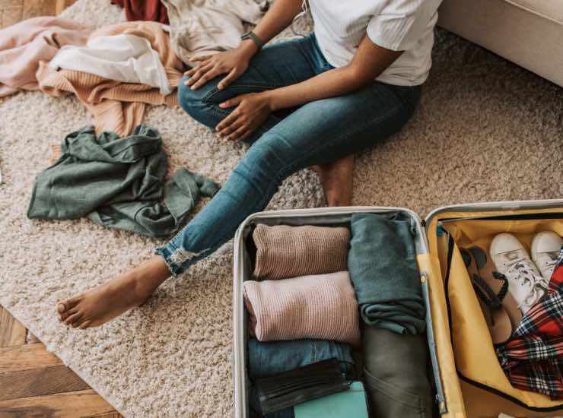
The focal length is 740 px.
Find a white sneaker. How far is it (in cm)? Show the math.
Location: (517, 270)
Endpoints: (498, 234), (535, 302)
Span in the image = √((535 − 498)² + (302 − 234)²) = 77 px
Real span ≈ 19.5 cm
Depth = focal length × real span ÷ span in the image = 740 × 19.5 ÷ 77 = 187.4 cm
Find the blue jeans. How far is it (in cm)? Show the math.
Location: (281, 139)
Endpoints: (156, 251), (380, 82)
Span in the image = √((380 − 156)² + (251 − 82)²) = 281 px
Real span ≈ 73.9 cm
Depth = focal length × real span ÷ span in the image = 740 × 73.9 ÷ 281 = 194.6 cm
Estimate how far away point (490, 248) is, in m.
1.913
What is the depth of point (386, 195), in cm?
216.4
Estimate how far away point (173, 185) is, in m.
2.164
